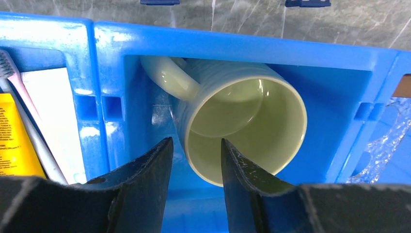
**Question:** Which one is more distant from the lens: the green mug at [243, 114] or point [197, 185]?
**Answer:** Point [197, 185]

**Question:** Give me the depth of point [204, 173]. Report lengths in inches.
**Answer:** Around 6.1 in

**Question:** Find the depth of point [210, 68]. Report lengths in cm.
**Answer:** Around 14.0 cm

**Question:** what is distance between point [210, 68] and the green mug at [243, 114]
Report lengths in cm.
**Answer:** Around 9.7 cm

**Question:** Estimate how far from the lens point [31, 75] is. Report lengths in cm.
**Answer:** Around 17.4 cm

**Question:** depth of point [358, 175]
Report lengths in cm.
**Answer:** Around 22.3 cm

